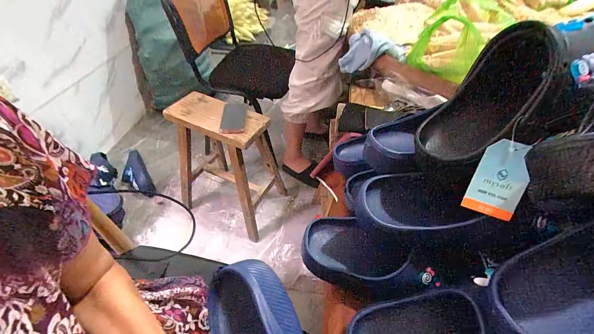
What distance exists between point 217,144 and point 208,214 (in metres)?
0.345

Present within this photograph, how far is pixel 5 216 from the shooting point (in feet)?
0.603

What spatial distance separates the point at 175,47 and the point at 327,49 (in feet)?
3.635

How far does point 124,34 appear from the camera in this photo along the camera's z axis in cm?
166.4

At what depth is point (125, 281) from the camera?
0.325 metres

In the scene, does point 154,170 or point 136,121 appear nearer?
point 154,170

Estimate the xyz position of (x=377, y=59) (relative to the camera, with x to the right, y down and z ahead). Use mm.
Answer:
(237, -317, 789)

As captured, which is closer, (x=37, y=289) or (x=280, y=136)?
(x=37, y=289)

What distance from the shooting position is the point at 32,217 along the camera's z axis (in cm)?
20.3

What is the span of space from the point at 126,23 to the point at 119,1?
0.440 ft

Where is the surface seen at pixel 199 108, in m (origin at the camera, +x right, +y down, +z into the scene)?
(-0.363, -0.217, 0.999)

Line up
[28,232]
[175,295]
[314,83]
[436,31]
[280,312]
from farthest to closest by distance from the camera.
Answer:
1. [314,83]
2. [436,31]
3. [175,295]
4. [280,312]
5. [28,232]

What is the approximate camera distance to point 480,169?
0.285 m

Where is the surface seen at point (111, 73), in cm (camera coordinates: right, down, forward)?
(-123.1, -62.3, 177.9)

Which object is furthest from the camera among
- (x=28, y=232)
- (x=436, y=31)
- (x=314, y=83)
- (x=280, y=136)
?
(x=280, y=136)

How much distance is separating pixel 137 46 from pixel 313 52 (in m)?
1.292

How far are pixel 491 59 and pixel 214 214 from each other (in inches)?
48.39

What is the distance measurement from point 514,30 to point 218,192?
129.0 cm

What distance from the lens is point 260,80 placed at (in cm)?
169.5

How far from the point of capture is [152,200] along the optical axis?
4.398 feet

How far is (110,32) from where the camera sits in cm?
166.8

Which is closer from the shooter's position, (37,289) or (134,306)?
(37,289)

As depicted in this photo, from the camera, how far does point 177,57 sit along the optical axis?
5.307 ft
